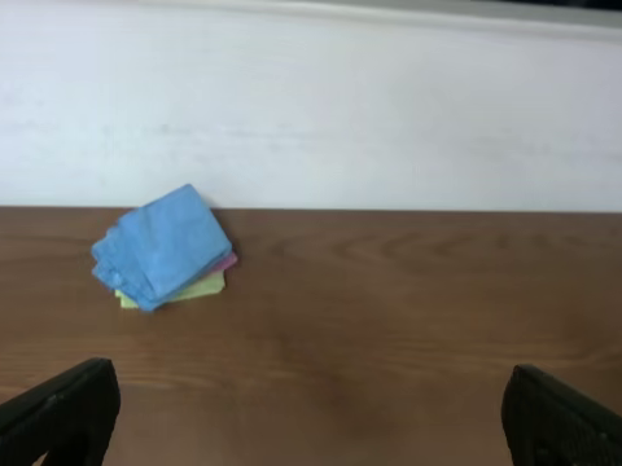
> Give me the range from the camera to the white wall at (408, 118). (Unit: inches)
30.0 in
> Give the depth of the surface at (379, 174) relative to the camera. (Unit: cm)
84.2 cm
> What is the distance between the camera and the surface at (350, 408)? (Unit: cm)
59.6 cm
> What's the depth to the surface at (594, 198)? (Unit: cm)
93.6 cm
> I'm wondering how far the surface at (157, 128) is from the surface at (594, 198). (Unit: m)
0.929 m
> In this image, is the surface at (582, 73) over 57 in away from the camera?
no
